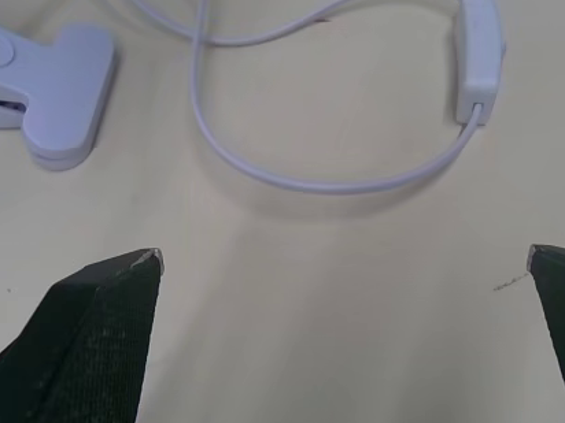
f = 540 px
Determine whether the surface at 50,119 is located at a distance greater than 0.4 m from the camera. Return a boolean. false
